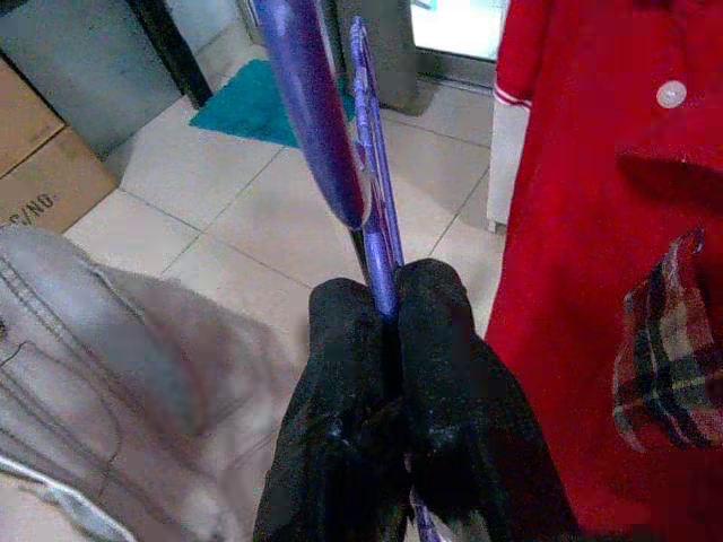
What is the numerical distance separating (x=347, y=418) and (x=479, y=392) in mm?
18

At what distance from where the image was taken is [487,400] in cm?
6.0

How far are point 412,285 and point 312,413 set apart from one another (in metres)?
0.033

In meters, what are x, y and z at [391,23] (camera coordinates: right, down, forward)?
(0.057, -0.513, 0.943)

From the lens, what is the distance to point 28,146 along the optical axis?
1.093 m

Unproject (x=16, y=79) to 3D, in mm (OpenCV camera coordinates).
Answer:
(-788, -425, 1013)

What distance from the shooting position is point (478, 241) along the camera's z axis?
0.953 meters

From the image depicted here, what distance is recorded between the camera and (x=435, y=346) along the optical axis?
0.222 feet

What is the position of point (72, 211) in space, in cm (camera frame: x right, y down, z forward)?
(-81.0, -15.5, 124.3)

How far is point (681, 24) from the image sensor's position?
0.178 m

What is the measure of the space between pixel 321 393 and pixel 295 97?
4.0 centimetres

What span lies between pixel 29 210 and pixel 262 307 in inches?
28.12

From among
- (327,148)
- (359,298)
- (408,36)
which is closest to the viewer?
(327,148)

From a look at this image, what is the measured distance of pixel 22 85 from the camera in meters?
1.026

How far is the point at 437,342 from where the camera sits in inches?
2.67

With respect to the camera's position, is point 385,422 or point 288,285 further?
point 288,285

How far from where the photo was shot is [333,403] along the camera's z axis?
62 mm

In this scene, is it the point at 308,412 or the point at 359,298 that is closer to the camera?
the point at 308,412

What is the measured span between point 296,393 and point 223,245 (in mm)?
1086

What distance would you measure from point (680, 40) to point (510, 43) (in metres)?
0.159

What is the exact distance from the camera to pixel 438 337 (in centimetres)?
6.9

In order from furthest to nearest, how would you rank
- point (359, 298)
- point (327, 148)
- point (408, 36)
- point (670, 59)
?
point (408, 36), point (670, 59), point (359, 298), point (327, 148)

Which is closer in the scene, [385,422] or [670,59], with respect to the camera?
[385,422]
